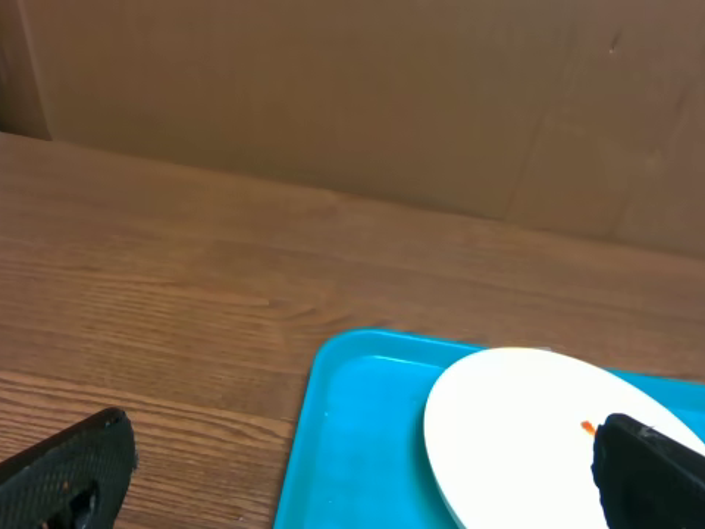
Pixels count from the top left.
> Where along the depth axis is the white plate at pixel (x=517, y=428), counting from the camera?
It's about 31.4 centimetres away.
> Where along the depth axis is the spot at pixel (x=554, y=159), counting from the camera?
It's about 56.3 centimetres away.
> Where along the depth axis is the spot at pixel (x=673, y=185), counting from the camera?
It's about 56.5 centimetres away.
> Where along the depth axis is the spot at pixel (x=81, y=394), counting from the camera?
It's about 29.4 centimetres away.
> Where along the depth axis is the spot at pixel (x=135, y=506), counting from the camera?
It's about 24.1 centimetres away.
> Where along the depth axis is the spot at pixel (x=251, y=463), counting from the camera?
It's about 27.1 centimetres away.
